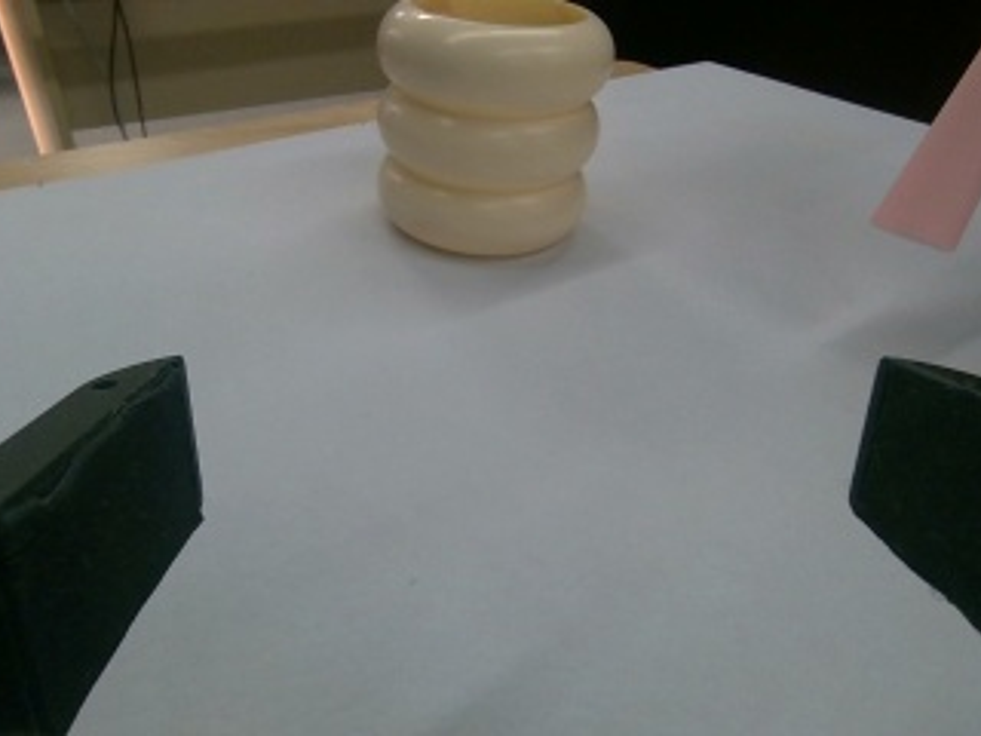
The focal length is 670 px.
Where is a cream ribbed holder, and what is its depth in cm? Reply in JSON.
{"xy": [495, 65], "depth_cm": 25.8}
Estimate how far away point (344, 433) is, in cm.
21.9
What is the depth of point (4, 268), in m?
0.284
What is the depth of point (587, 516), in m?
0.197
